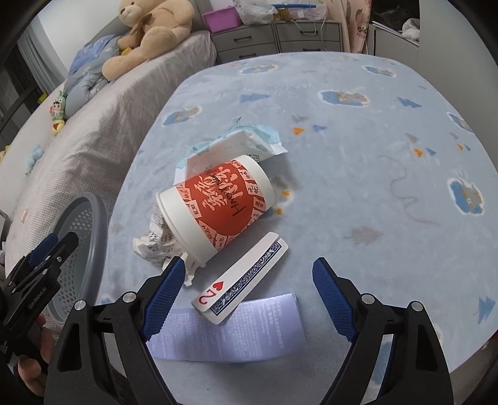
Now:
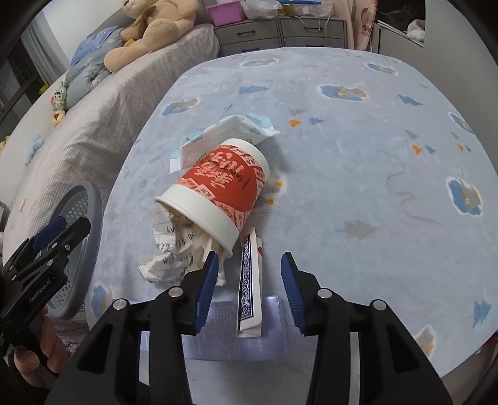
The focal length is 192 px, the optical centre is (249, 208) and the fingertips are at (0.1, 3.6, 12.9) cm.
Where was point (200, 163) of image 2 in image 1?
[204, 175]
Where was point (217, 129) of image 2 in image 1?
[223, 143]
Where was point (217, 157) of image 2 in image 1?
[222, 174]
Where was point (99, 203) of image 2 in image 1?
[103, 214]
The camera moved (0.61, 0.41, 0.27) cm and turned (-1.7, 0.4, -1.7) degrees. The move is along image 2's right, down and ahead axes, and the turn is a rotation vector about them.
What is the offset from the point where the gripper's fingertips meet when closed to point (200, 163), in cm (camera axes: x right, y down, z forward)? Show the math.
Same point in image 1: (204, 175)
Lens distortion: small
Corrected for the turn = (204, 175) rotated by (1.7, -0.4, 1.7) degrees = (203, 168)
Disparity in y = 168 − 163 = 5 px, too small to triangulate
Depth ≈ 14.3 cm
Right of the camera ≈ -3.8 cm
Down from the camera ≈ -3.5 cm
Offset = (right, down, depth) − fingertips = (-3.8, -3.5, 14.3) − (0.1, 3.6, 12.9) = (-3.9, -7.1, 1.4) cm
Is that point where the fingertips would close? no
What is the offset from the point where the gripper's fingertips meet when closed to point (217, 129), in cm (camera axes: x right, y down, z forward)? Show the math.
Same point in image 1: (223, 143)
Lens distortion: small
Corrected for the turn = (223, 143) rotated by (1.7, -0.4, 1.7) degrees = (223, 136)
Disparity in y = 136 − 129 = 7 px, too small to triangulate
Depth ≈ 15.1 cm
Right of the camera ≈ -2.7 cm
Down from the camera ≈ -6.7 cm
Offset = (right, down, depth) − fingertips = (-2.7, -6.7, 15.1) − (0.1, 3.6, 12.9) = (-2.8, -10.3, 2.2) cm
Is that point where the fingertips would close? no
